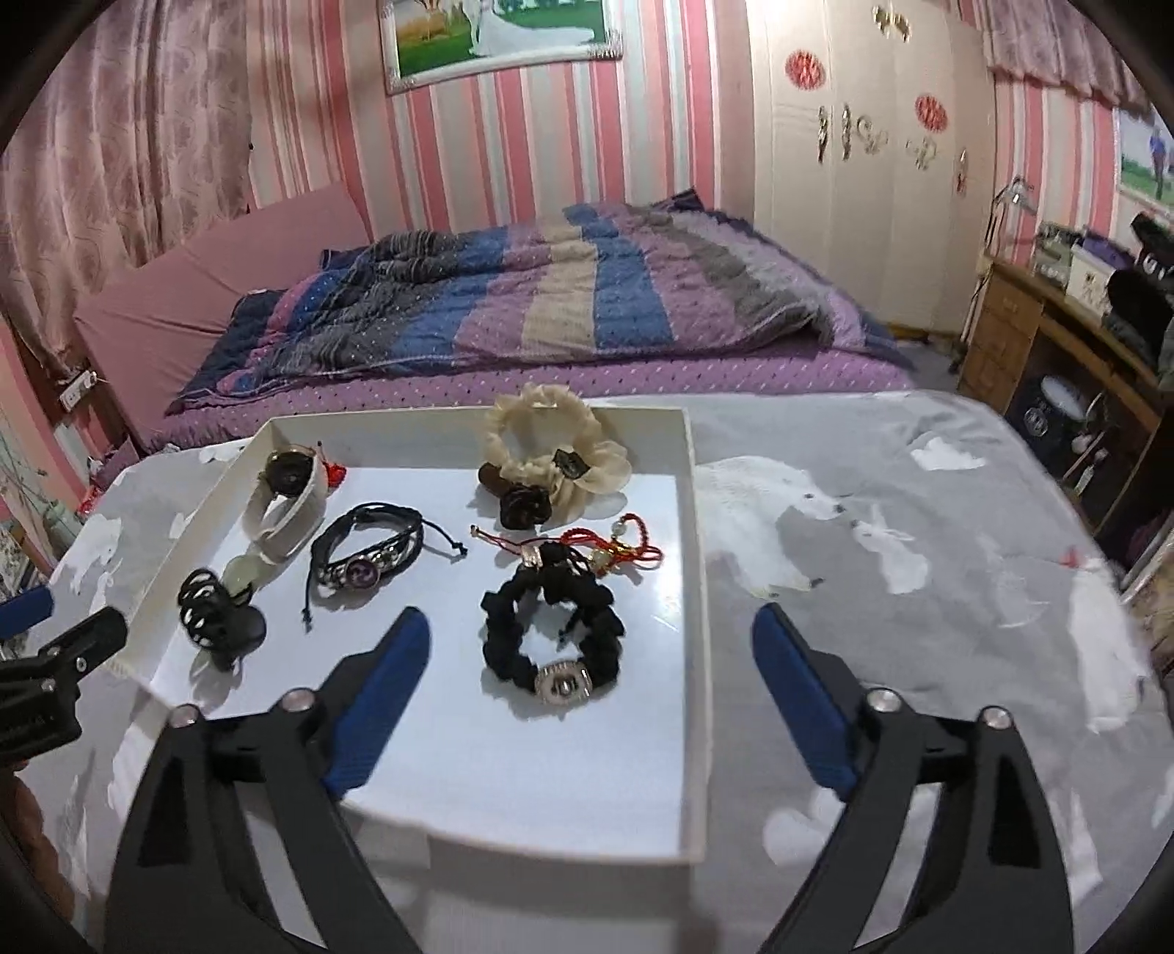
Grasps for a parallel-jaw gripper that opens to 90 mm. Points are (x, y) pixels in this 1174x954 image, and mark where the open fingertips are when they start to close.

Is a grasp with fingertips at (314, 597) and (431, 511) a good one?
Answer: Yes

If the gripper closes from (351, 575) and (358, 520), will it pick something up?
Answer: No

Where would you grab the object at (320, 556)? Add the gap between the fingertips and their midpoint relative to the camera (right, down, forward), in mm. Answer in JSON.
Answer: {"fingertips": [[308, 580], [436, 521]], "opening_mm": 88, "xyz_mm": [-126, 40, 239]}

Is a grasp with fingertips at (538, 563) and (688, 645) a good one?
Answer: No

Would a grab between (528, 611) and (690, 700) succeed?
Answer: No

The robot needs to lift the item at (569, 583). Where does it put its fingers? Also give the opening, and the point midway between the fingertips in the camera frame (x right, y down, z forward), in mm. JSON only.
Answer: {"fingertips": [[460, 652], [639, 608]], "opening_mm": 86, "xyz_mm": [-17, 68, 198]}

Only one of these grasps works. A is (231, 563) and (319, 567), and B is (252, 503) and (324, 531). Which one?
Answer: B

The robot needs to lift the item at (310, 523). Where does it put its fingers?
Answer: [[247, 545], [320, 536]]

